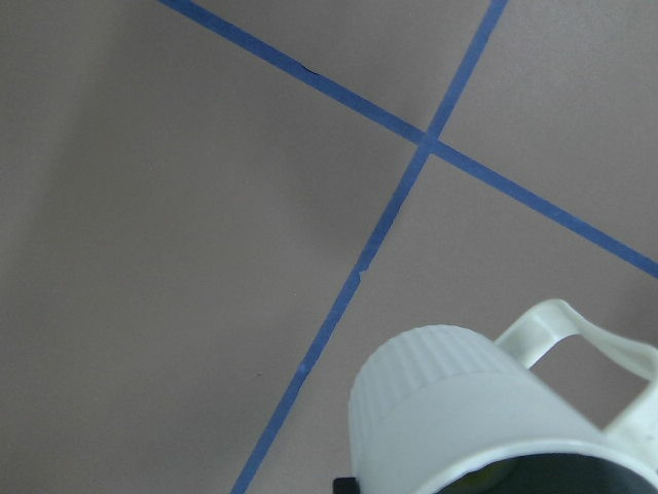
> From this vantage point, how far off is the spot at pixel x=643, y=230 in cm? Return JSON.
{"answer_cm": 35.3}
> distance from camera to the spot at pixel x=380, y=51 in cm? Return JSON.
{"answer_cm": 32.3}
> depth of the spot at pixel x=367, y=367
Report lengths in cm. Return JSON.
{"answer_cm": 19.0}
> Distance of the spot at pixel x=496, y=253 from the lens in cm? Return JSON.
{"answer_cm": 34.8}
